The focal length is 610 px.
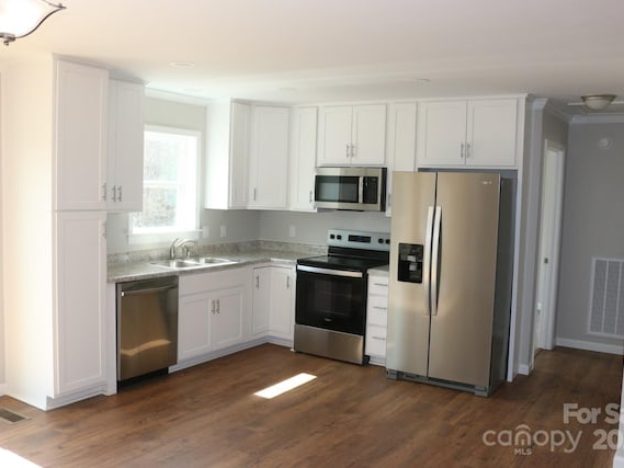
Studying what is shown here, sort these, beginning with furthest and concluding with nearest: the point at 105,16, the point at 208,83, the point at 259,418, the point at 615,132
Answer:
the point at 615,132 > the point at 208,83 > the point at 259,418 > the point at 105,16

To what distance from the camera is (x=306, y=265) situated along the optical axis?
18.3 feet

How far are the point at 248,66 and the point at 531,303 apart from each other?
3.17 meters

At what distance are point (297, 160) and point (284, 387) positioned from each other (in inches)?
89.8

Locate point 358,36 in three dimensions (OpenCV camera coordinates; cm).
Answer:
(24, -103, 317)

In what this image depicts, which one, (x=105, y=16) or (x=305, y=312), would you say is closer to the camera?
(x=105, y=16)

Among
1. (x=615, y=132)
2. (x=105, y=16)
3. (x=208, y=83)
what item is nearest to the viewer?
(x=105, y=16)

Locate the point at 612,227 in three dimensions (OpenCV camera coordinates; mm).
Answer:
(3001, -66, 5976)

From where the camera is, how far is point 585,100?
4807 mm

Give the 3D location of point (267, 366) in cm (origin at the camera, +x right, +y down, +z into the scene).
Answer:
(-39, 116, 530)

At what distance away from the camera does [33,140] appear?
4.07m

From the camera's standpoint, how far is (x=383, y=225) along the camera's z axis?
5865mm

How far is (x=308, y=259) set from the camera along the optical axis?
5.67 metres

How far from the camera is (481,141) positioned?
496 centimetres

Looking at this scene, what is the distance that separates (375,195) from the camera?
5399mm

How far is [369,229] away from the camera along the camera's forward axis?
19.5 feet

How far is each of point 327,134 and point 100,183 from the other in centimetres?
229

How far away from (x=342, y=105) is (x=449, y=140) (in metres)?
1.11

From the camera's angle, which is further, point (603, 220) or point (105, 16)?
point (603, 220)

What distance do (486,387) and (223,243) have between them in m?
2.98

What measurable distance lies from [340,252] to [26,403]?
9.97 feet

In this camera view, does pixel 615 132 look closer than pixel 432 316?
No

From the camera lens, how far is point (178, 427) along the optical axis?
3.93m
